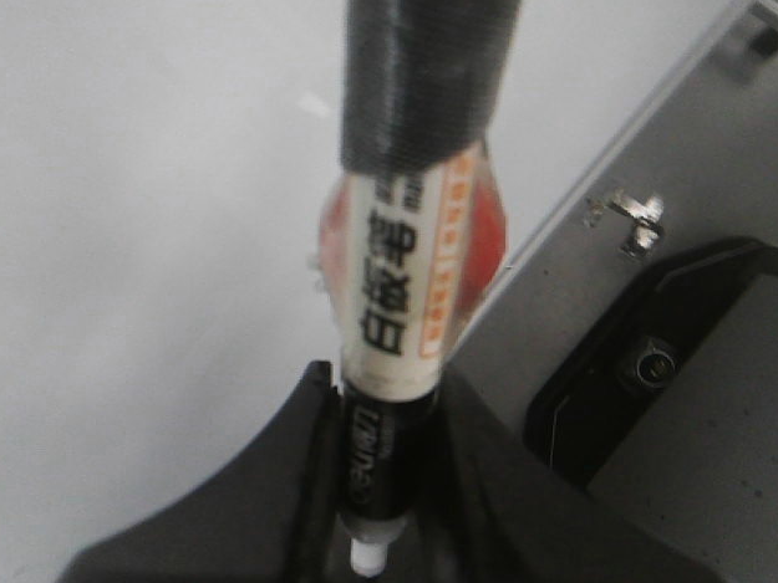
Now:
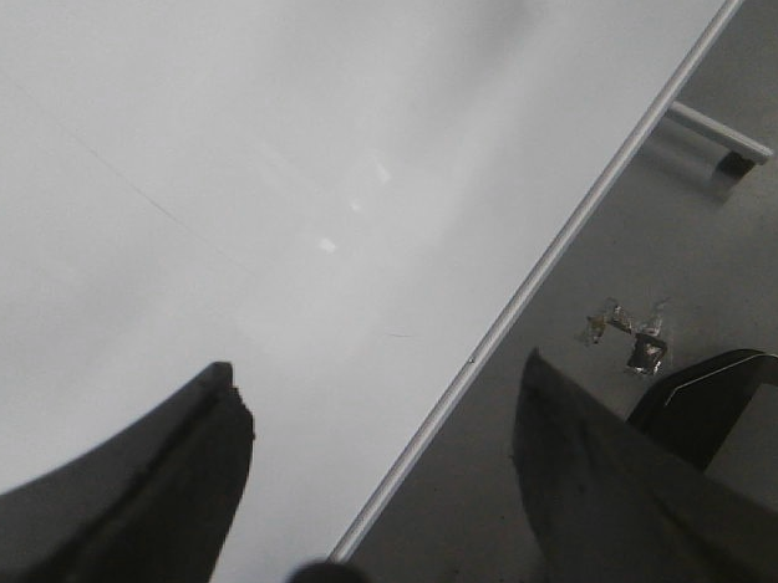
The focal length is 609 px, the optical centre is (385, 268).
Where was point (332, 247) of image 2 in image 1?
hidden
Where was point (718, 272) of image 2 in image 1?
[728, 157]
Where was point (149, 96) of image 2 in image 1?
out of view
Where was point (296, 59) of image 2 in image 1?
out of view
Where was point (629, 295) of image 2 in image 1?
[633, 176]
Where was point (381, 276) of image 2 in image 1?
hidden
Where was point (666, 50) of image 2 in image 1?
out of view
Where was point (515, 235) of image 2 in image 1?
[579, 120]
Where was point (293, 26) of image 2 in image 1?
out of view
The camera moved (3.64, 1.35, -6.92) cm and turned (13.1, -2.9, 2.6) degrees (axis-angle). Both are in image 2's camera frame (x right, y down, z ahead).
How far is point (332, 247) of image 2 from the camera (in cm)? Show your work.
Match in image 1: hidden, so can't triangulate
Estimated depth ~ 33.3 cm
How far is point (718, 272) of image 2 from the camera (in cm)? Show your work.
Match in image 1: (728, 157)
Lens distortion: small
With the camera's turn undone = (728, 157) rotated by (-13.1, 2.9, -2.6) degrees = (761, 280)
Disparity in x = 761 - 718 = 43 px
Pixels from centre = 761 - 385 = 376 px
Depth = (focal length * move right - pixels from centre * move ahead) / disparity = (609 * 3.64 - 376 * (-6.92)) / 43 = (2216.76 - (-2601.92)) / 43 = 4818.68 / 43 = 112.1 cm
